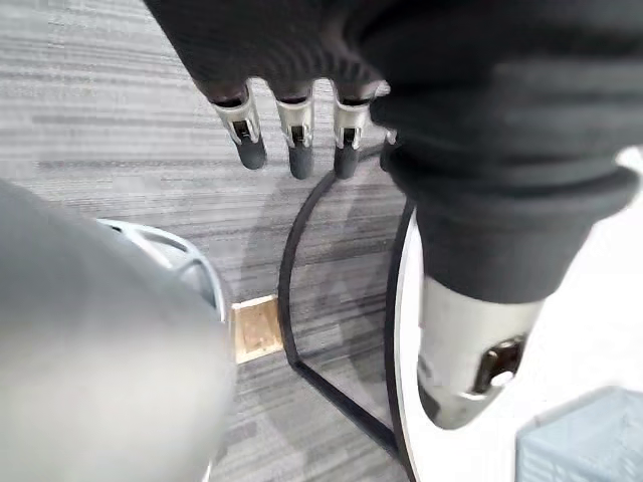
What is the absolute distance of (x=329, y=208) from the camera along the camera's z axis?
67.1 centimetres

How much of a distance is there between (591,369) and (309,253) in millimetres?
515

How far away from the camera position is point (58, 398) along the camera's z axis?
0.353ft

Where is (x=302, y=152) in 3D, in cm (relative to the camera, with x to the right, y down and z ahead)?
(-1.7, -6.2, 19.3)

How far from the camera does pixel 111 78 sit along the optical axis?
0.503 metres

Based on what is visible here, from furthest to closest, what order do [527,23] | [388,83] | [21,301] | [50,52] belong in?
1. [50,52]
2. [21,301]
3. [388,83]
4. [527,23]

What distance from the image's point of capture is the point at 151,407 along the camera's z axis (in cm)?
14.7

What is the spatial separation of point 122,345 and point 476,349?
150mm

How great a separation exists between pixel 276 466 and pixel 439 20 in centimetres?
74.8

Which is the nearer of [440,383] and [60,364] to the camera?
[440,383]

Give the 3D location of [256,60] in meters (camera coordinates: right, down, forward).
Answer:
(-0.022, -0.057, 0.092)

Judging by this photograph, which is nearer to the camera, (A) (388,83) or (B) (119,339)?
(A) (388,83)

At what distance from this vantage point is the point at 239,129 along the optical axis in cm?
15.6

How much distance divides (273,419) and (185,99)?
63.6 centimetres

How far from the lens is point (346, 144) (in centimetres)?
19.7

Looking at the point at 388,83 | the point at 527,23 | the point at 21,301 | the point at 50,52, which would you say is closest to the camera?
the point at 527,23

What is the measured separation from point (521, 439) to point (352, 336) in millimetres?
369

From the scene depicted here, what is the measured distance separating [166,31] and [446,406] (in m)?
0.130

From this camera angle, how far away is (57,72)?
0.470m

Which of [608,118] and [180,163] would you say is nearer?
[608,118]

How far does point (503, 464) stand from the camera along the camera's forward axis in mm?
369

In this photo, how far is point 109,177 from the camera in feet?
1.635

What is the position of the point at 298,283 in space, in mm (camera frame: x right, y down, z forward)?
(-67, 73, 640)
